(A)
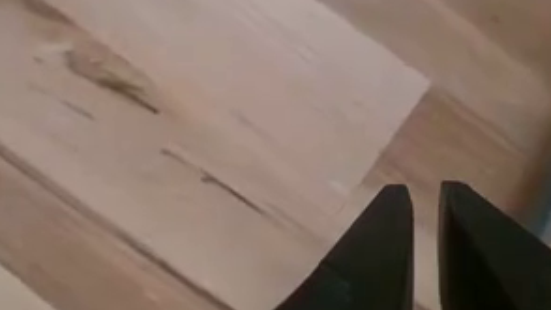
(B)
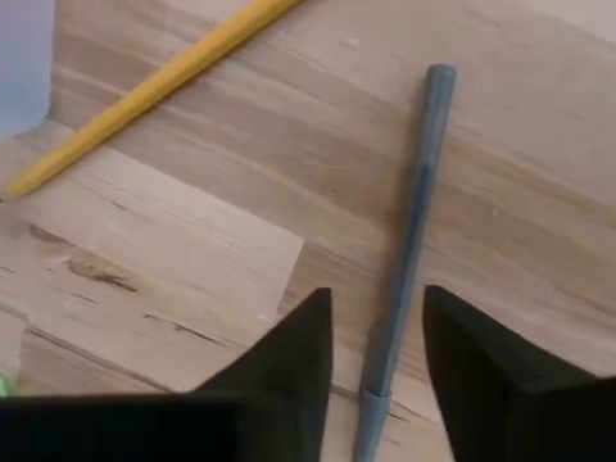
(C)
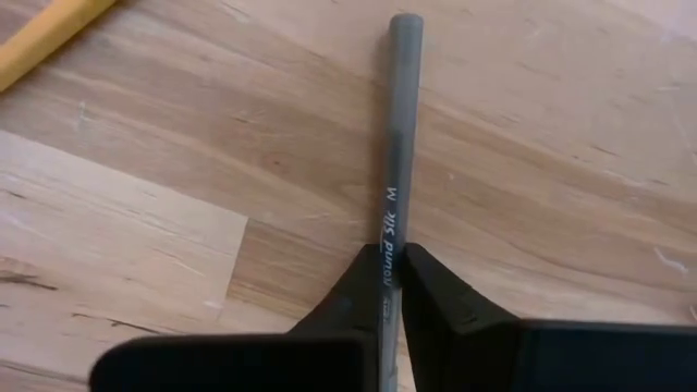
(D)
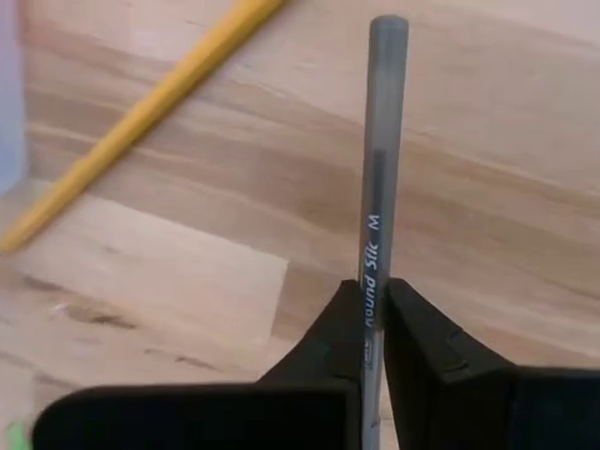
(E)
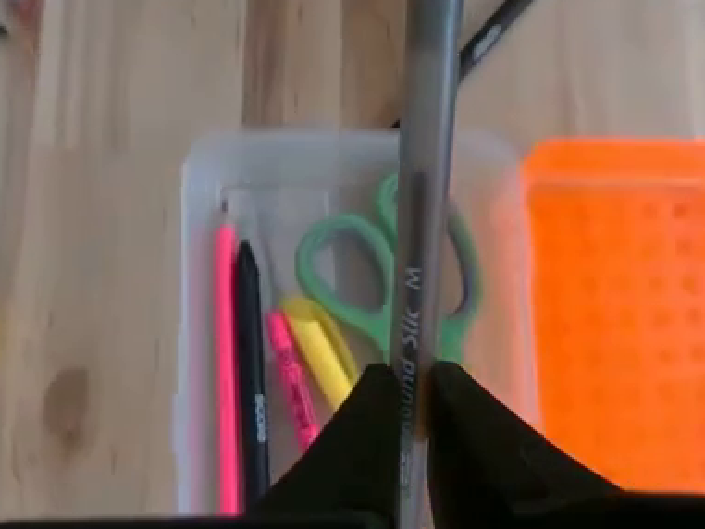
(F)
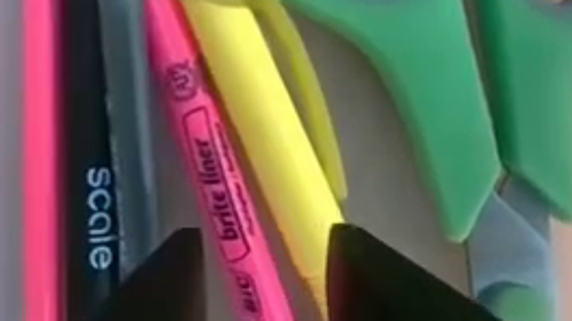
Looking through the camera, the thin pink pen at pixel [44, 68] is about 0.12 m away.
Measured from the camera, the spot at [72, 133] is 0.12 m away.
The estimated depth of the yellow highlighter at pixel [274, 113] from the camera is 0.12 m.
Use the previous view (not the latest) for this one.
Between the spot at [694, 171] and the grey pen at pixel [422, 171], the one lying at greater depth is the spot at [694, 171].
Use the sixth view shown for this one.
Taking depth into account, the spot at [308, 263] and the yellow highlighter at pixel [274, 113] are 0.03 m apart.
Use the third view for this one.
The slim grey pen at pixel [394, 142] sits 0.09 m from the camera.
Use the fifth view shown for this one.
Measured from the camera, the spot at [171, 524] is 0.03 m away.
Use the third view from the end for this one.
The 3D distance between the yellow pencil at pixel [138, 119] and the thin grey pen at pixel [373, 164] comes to 0.08 m.
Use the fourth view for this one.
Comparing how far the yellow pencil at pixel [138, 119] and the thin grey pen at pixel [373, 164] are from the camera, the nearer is the thin grey pen.
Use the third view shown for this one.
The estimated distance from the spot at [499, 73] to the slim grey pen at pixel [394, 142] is 0.03 m.
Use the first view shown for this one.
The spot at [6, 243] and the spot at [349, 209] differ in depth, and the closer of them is the spot at [349, 209].
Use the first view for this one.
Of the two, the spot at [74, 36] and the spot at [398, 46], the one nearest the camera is the spot at [398, 46].
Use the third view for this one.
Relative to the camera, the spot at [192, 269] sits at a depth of 0.11 m.
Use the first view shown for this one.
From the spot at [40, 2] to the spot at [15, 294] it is 0.10 m.
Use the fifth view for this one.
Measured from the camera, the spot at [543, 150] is 0.26 m away.
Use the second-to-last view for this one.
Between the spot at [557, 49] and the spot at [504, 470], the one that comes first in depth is the spot at [504, 470].
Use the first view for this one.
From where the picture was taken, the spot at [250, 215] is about 0.17 m away.
